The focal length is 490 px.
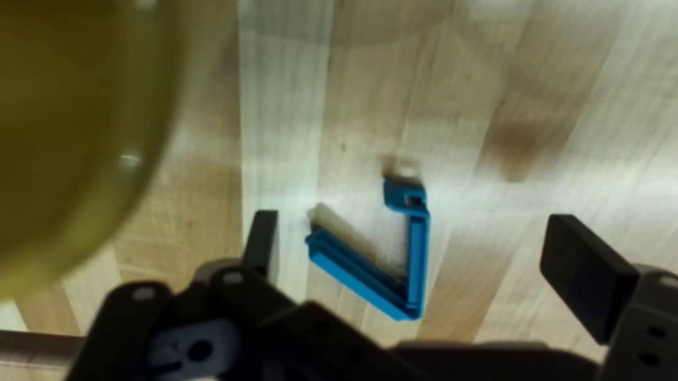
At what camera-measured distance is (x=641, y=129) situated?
0.507 feet

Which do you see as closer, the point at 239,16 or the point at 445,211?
the point at 239,16

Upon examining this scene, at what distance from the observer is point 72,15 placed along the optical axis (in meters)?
0.130

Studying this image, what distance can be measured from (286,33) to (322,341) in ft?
0.292

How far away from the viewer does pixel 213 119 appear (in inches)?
6.14

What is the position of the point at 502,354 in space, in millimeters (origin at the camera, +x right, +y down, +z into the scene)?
(31, 31, 94)

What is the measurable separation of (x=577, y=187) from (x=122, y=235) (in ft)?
0.557

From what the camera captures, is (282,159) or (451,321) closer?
(282,159)

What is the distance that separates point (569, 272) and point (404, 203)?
0.054m

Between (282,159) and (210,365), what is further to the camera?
(282,159)

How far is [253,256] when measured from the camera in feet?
0.409

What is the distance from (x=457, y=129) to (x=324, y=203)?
5.3cm

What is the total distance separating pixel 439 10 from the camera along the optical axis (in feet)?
0.436

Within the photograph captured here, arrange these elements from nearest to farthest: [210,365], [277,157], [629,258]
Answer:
[210,365] < [277,157] < [629,258]

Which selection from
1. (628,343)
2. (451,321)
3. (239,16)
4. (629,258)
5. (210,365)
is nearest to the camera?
(628,343)

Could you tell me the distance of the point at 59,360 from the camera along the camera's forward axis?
245 mm

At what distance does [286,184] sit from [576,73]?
9.8 cm

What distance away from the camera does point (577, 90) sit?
14.7cm

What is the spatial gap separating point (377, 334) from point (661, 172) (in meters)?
0.129

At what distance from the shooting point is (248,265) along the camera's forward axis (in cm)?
12.1

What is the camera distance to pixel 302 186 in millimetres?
172

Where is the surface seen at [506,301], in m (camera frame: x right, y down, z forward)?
(0.070, 0.046, 0.207)

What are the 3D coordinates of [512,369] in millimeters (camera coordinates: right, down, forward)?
(31, 33, 90)
